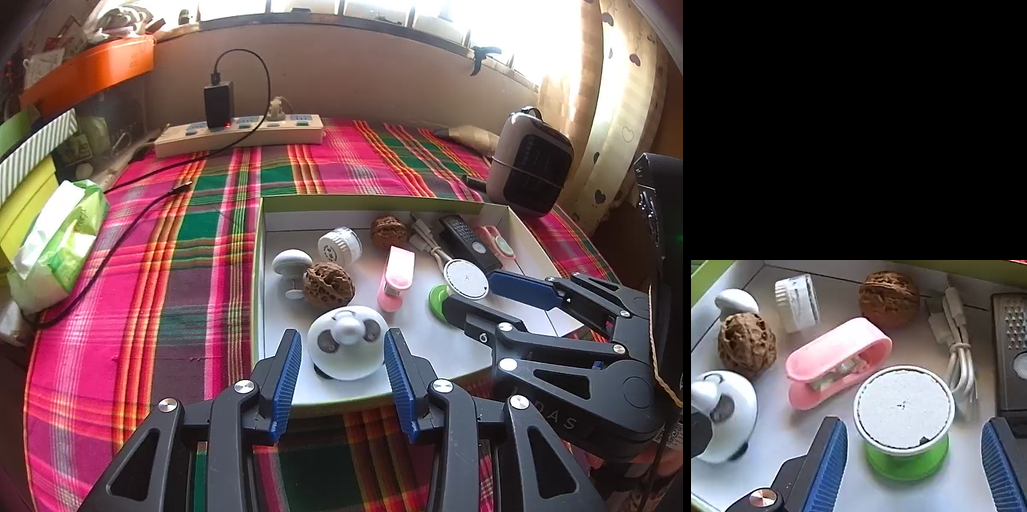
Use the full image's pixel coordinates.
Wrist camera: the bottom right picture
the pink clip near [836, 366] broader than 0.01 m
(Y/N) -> Y
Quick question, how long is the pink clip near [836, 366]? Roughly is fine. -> around 0.05 m
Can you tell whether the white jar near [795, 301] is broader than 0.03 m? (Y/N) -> N
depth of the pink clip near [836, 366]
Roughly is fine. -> around 0.14 m
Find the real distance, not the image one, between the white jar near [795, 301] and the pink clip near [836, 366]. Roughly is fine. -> around 0.04 m
